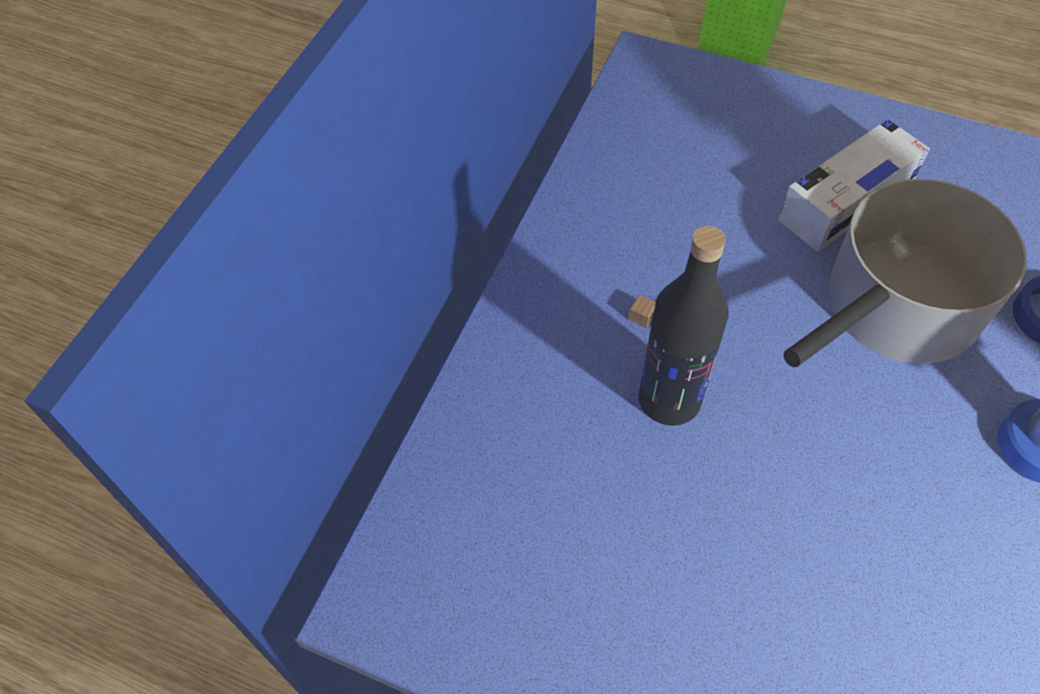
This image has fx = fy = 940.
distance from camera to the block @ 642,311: 116 cm.
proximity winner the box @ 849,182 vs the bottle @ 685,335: The bottle.
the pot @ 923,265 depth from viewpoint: 122 cm.
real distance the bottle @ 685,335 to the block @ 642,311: 22 cm.
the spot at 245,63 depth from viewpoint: 269 cm.
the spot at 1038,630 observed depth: 97 cm.
